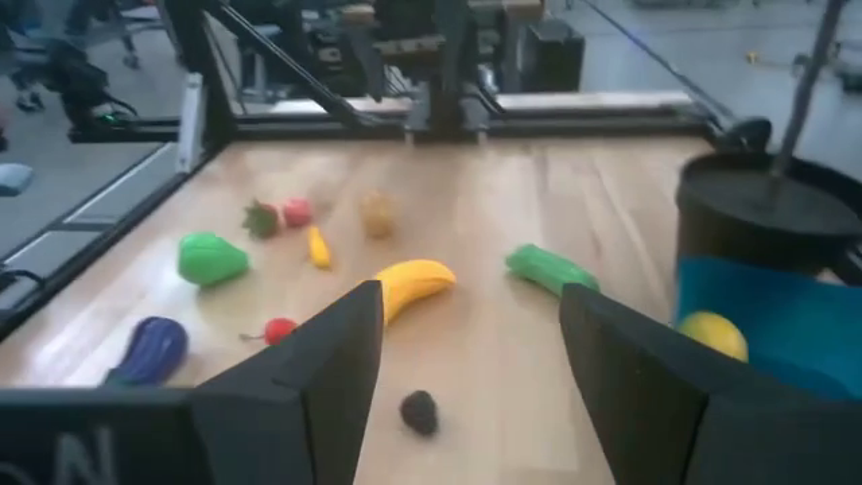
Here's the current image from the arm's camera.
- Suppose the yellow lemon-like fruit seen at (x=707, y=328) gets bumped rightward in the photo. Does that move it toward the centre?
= no
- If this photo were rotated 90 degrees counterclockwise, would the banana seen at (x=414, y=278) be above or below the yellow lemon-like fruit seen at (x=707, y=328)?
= below
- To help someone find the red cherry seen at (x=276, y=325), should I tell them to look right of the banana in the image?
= no
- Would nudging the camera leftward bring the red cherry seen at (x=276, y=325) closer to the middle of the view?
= yes
